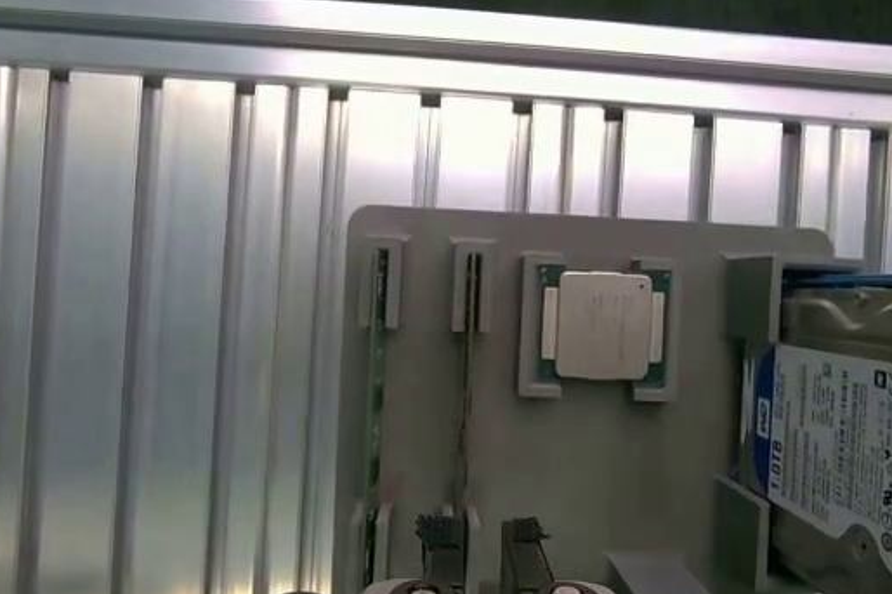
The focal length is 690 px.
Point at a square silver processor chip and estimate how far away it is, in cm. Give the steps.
Position in the image: (606, 310)
Edges: (601, 380), (606, 274)
Size in pixels = sqrt((606 - 601)^2 + (380 - 274)^2) = 106 px
Physical size: about 4.3 cm
Depth = focal length * physical size / size in pixels = 690 * 4.3 / 106 = 28.0 cm
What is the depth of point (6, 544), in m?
0.287
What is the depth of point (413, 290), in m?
0.284
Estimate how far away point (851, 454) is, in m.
0.210
